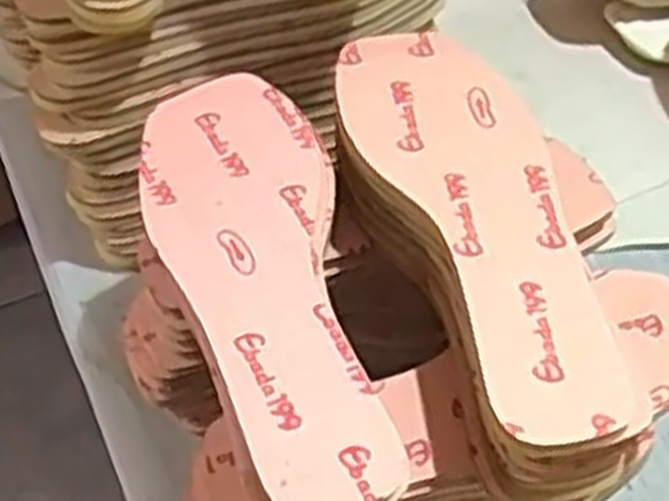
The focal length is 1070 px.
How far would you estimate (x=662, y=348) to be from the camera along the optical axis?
1.706 ft

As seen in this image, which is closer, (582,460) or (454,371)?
(582,460)

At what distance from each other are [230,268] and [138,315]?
12.9 cm

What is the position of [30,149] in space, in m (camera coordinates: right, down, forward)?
(-0.229, -0.075, 0.800)

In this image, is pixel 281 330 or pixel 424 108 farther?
pixel 424 108

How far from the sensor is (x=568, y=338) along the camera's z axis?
0.450 metres

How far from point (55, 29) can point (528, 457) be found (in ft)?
1.096

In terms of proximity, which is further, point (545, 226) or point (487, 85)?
point (487, 85)

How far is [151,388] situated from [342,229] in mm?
139

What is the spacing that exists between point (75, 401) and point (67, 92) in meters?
1.008

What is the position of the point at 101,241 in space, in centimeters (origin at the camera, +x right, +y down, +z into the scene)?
(-14.9, -0.6, 67.9)

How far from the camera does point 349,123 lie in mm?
519

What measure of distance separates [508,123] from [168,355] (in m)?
0.211

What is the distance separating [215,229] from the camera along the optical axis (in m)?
0.481

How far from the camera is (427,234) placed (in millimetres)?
520

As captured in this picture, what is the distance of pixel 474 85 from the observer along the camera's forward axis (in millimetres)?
534

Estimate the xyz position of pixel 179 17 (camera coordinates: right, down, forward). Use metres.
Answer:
(-0.083, -0.124, 0.575)

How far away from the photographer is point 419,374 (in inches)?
19.95

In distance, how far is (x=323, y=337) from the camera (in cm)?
44.7

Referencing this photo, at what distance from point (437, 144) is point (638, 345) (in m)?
0.136

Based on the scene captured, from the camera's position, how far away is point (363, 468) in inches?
16.36
